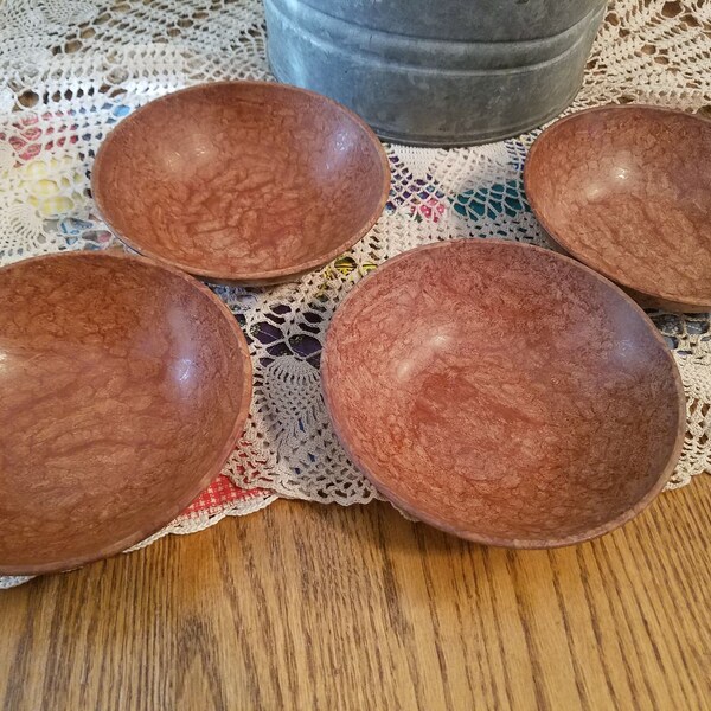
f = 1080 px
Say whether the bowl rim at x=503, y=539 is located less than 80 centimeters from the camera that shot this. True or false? true
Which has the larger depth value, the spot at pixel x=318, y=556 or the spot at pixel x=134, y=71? the spot at pixel x=134, y=71
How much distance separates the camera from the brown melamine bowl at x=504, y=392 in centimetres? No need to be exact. 46 centimeters
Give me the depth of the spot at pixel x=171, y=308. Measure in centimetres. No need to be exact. 45 centimeters
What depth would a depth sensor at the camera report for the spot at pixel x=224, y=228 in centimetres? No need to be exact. 52 centimeters
